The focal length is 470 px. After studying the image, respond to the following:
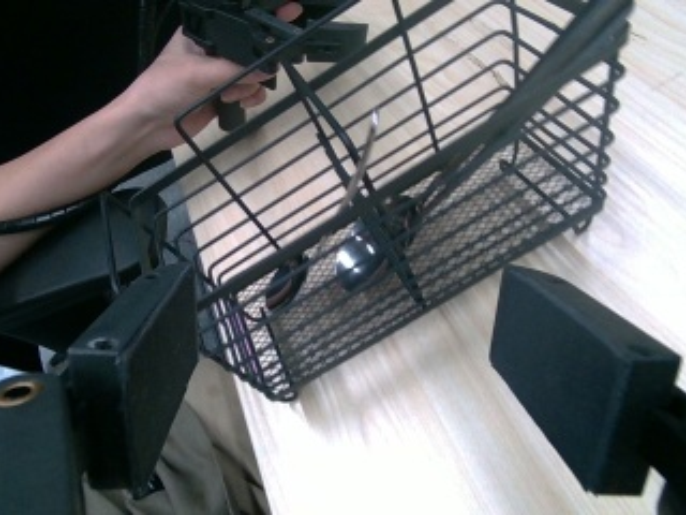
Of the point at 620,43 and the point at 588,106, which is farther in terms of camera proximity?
the point at 588,106

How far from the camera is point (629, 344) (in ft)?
0.24

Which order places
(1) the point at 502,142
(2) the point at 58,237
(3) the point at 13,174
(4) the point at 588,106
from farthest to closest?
(2) the point at 58,237 → (3) the point at 13,174 → (4) the point at 588,106 → (1) the point at 502,142

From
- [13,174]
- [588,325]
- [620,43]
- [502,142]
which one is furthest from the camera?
[13,174]

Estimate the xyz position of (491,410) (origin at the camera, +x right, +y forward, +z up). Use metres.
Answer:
(0.075, 0.243, -0.078)

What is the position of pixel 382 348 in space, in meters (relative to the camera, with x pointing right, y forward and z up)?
(0.023, 0.279, -0.054)

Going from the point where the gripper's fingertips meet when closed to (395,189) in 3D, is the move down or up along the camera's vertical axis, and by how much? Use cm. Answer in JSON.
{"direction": "up", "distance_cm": 3.0}

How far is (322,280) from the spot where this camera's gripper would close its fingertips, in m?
0.20

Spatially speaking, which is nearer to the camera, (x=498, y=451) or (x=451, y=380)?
(x=498, y=451)

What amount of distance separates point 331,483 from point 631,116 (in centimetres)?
28.0

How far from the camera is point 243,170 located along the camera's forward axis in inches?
15.72

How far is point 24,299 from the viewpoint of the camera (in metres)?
0.35

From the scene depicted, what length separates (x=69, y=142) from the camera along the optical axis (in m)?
0.34

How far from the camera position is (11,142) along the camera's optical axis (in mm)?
1024

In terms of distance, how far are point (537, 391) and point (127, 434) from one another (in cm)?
7.3

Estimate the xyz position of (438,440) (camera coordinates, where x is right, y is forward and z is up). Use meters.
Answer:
(0.048, 0.244, -0.094)

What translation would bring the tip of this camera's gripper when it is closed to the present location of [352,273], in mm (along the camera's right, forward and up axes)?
(7, 157, -3)

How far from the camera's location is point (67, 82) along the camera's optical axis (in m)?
0.97

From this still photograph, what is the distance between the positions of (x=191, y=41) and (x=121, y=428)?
13.09 inches

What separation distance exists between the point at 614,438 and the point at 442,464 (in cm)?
18.2

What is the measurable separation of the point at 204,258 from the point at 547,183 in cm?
24.8

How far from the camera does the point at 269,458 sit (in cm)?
26.8

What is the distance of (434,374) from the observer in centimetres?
26.2

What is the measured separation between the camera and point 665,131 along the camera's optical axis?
0.29 meters

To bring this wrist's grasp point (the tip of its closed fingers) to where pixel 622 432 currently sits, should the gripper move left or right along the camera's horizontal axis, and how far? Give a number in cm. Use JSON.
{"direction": "right", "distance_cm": 4.3}

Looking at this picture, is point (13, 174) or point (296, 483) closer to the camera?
point (296, 483)

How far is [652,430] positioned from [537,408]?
0.02 meters
